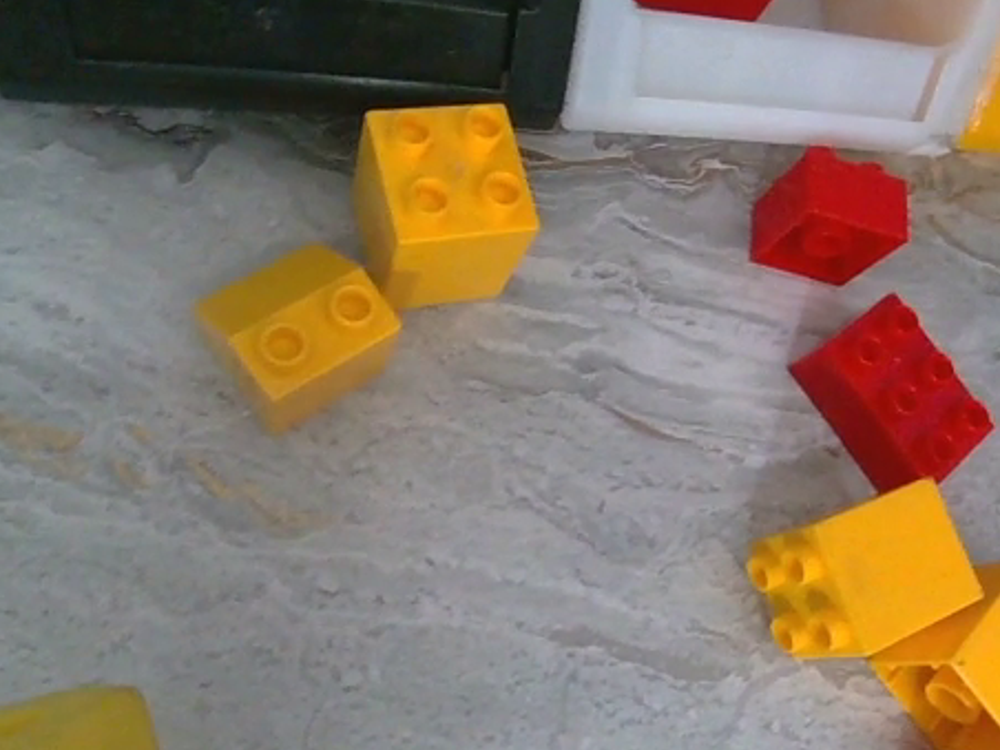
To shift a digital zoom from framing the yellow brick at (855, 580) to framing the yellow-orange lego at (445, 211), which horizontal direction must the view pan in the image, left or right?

Left.

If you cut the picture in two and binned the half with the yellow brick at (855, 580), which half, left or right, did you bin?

Right.

